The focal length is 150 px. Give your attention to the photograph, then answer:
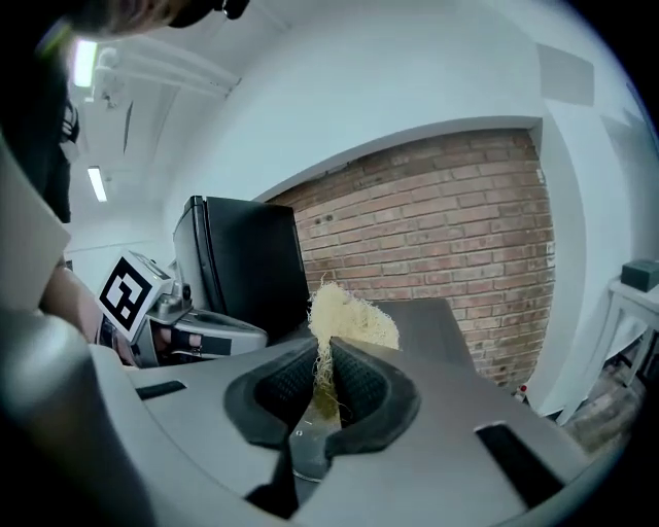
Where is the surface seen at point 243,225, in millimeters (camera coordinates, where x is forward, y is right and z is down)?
(422, -252, -99)

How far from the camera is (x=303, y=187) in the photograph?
836mm

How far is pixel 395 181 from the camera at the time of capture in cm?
60.9

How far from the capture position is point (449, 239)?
54.0 centimetres

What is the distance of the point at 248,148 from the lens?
2.657ft

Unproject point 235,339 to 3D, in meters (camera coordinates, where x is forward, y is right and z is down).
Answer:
(0.141, -0.100, 0.086)

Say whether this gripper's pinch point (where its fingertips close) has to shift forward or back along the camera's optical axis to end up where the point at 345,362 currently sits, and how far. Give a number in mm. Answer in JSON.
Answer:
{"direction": "back", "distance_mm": 19}

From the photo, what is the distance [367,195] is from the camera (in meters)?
0.679

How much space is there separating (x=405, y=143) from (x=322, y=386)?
33.09 inches

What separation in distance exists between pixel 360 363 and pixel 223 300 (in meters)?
0.404

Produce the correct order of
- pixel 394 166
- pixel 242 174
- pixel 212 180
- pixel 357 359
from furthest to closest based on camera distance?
1. pixel 212 180
2. pixel 242 174
3. pixel 394 166
4. pixel 357 359

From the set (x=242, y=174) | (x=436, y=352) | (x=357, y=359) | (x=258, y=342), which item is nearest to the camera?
(x=357, y=359)

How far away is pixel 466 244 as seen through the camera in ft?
1.660

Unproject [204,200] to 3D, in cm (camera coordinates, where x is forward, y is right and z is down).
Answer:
(32.6, -32.4, -15.4)

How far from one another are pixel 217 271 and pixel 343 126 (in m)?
0.713

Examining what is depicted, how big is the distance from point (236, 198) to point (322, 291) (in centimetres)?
110.4

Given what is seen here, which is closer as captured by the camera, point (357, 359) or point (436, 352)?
point (357, 359)

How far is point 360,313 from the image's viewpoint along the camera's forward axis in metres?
0.114

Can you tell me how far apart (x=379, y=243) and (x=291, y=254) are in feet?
1.280

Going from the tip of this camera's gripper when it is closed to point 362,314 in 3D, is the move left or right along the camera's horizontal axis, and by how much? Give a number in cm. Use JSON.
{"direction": "right", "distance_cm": 3.4}

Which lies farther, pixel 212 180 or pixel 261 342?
pixel 212 180

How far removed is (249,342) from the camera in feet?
0.497

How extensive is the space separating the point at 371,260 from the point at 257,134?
3.321 feet

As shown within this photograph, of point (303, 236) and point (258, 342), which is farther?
point (303, 236)

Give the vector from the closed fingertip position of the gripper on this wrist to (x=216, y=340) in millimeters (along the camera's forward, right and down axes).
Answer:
(22, -108, 30)

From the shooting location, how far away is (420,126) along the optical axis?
40.7cm

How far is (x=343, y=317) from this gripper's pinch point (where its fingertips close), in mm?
21
